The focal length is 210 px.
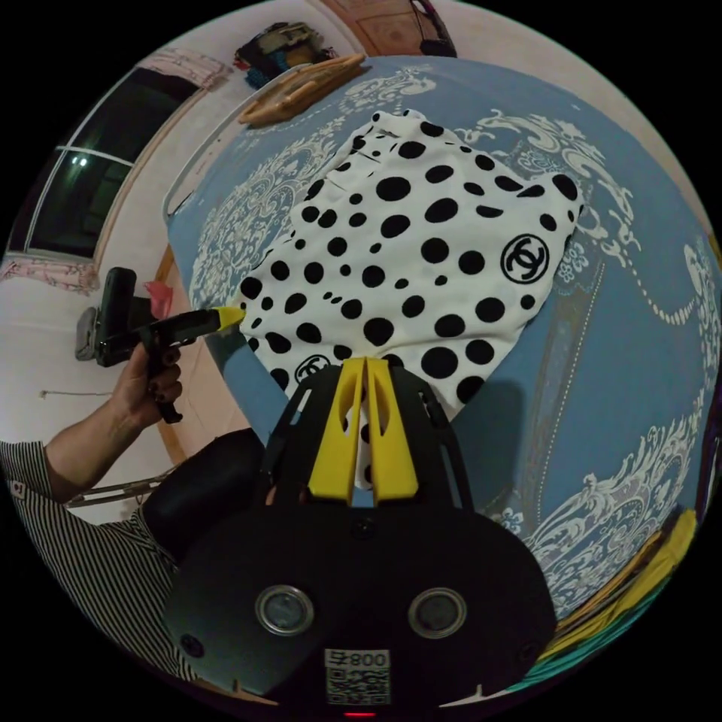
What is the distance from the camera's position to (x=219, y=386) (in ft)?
4.07

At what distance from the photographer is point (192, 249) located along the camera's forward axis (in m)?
0.39

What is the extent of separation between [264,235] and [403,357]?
0.29 meters

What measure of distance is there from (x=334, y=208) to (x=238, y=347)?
22.6 centimetres

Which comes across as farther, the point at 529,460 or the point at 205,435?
the point at 205,435

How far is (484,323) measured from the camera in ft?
0.47

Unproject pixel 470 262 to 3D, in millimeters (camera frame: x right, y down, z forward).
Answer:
(82, -82, 138)

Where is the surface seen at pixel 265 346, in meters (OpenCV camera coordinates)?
(-0.114, -0.026, 0.230)

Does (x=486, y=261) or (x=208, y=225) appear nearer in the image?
(x=486, y=261)

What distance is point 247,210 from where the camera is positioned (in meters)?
0.30

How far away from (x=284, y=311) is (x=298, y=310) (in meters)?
0.02

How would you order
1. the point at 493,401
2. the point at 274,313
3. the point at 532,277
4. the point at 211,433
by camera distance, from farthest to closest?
the point at 211,433 > the point at 274,313 > the point at 493,401 > the point at 532,277

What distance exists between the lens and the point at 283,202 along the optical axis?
0.866 ft

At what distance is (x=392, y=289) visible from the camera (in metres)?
0.17

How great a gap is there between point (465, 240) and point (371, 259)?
0.270 ft

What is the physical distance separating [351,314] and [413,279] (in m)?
0.06

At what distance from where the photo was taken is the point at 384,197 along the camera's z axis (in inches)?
6.10

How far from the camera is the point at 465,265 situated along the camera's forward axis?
0.14 m

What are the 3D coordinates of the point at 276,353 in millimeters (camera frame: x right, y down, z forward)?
(-98, -18, 225)

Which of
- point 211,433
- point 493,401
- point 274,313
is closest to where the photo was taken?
point 493,401

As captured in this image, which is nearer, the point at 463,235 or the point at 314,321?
the point at 463,235

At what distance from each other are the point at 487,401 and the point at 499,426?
25 millimetres

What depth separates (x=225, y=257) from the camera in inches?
12.33
